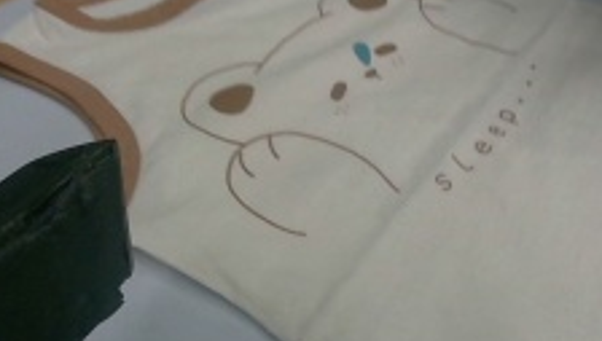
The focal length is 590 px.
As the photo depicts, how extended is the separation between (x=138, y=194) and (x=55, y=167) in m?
0.166

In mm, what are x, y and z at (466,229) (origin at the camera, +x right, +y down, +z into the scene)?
(65, 23, 224)

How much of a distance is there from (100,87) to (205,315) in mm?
139

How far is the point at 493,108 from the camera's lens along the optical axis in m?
0.269

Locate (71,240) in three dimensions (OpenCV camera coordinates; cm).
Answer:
(-2.8, 0.8, 7.5)

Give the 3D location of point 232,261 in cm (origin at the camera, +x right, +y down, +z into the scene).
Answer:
(-2.4, 3.3, 21.9)

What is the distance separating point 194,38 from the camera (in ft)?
1.034

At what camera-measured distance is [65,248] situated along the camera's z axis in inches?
2.90

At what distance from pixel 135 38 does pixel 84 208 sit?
0.851 ft

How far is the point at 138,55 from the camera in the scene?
30.8cm

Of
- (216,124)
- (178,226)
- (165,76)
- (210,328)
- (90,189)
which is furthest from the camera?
(165,76)

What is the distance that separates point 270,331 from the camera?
202mm

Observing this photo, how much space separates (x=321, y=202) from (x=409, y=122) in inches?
2.44

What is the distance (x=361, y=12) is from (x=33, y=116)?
17.5 centimetres

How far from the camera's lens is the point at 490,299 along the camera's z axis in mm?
203

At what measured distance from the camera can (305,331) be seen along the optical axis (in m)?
0.200

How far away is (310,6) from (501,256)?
18.6cm

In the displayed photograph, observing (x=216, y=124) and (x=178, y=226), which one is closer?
(x=178, y=226)

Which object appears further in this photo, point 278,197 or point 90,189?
point 278,197

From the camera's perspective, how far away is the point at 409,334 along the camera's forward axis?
196 mm

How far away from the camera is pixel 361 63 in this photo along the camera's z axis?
29.5 centimetres

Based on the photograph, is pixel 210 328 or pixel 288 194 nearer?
pixel 210 328

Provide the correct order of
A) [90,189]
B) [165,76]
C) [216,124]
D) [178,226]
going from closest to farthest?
[90,189], [178,226], [216,124], [165,76]
